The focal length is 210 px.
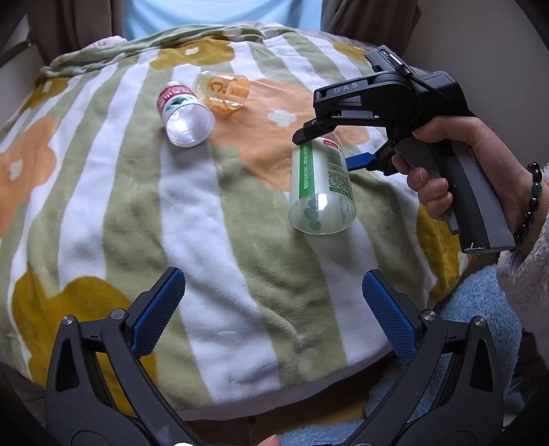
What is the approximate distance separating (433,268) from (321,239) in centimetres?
16.9

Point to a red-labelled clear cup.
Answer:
(184, 115)

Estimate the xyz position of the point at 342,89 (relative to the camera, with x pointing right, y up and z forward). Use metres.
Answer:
(0.054, 0.096, 0.142)

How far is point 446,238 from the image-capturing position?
246 mm

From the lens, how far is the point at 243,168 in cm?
24.1

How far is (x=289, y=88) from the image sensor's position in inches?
14.50

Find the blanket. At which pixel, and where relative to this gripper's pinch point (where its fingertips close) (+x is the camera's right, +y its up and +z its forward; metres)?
[219,220], offset (-0.053, 0.025, 0.070)

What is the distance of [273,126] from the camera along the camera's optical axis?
298 mm

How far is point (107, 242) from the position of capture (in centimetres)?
16.1

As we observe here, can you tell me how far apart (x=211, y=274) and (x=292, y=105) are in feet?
0.977

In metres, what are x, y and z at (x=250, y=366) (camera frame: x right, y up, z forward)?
(-0.020, -0.132, 0.143)

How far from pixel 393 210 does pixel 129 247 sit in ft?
0.956

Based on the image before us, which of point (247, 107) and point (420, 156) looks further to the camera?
point (247, 107)

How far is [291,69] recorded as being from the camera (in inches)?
16.62

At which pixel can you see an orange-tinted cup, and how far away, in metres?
(221,91), 0.270 metres

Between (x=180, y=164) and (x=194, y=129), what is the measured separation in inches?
1.86

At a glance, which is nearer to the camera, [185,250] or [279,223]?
[185,250]

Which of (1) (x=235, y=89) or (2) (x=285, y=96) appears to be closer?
(1) (x=235, y=89)

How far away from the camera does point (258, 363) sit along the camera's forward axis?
0.146 meters

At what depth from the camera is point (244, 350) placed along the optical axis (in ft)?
0.489
